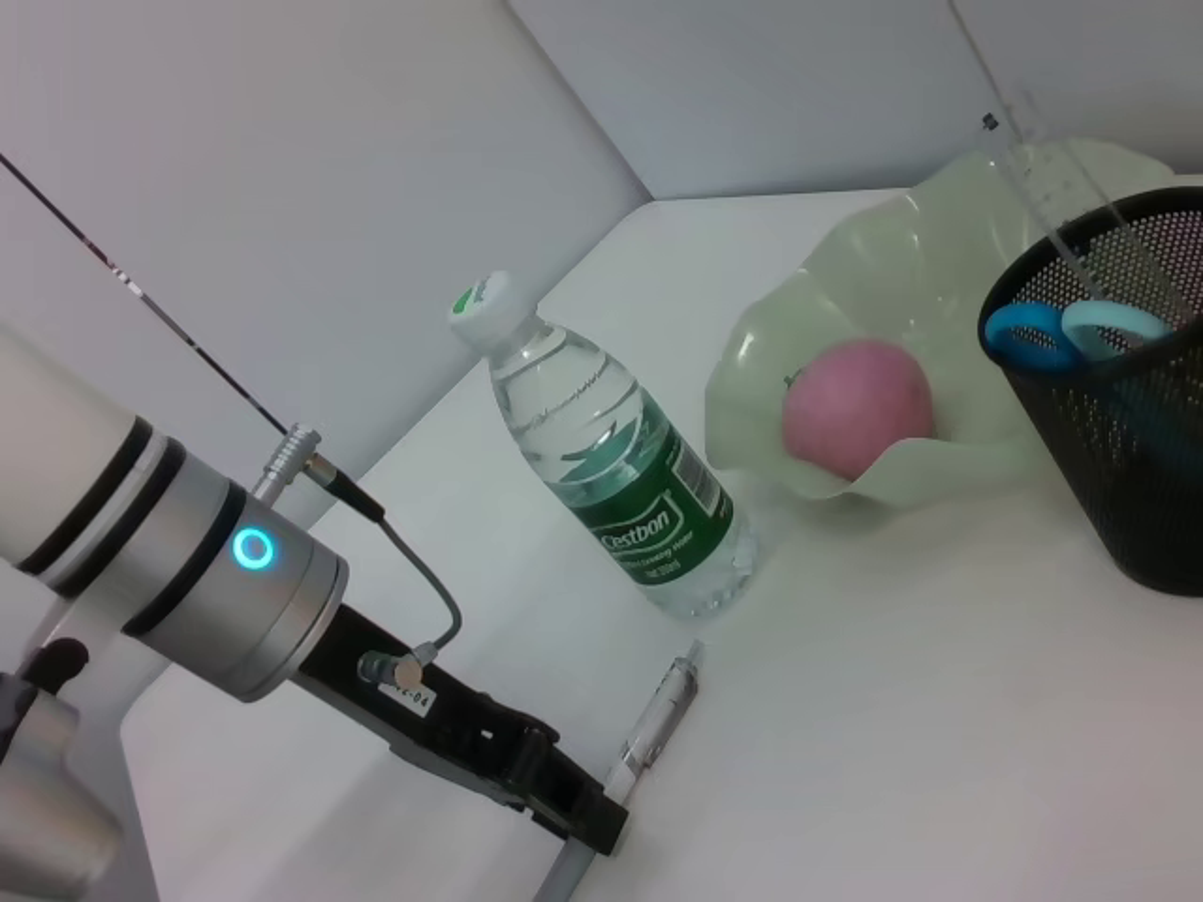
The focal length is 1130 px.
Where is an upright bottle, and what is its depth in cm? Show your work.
Position in the image: (611, 465)
Edges: (467, 292), (736, 595)
Size in pixels = sqrt((736 - 467)^2 + (595 - 292)^2) = 405 px
True size ≈ 18.0 cm
Depth = focal length * true size / size in pixels = 1130 * 18.0 / 405 = 50.2 cm
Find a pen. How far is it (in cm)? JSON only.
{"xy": [658, 724], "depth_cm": 47.1}
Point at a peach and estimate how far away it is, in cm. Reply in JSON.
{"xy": [854, 404], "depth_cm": 47.6}
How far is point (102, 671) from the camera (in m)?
0.865
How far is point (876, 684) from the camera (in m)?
0.425
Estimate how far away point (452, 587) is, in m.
0.690
